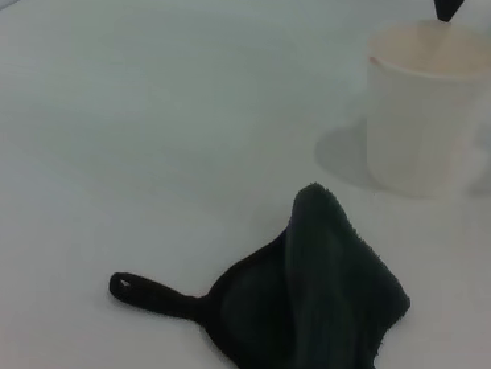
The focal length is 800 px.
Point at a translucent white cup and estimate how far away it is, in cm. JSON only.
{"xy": [429, 127], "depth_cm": 42.2}
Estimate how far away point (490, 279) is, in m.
0.40
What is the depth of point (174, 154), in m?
0.49
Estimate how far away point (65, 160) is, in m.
0.48
